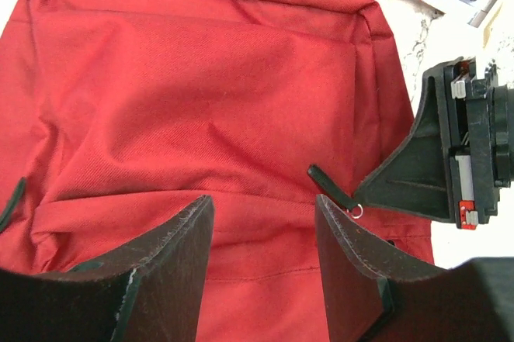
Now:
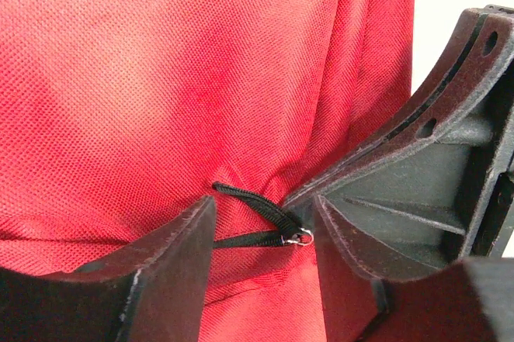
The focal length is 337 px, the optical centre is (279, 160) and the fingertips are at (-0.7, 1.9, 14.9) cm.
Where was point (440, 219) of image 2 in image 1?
[433, 184]
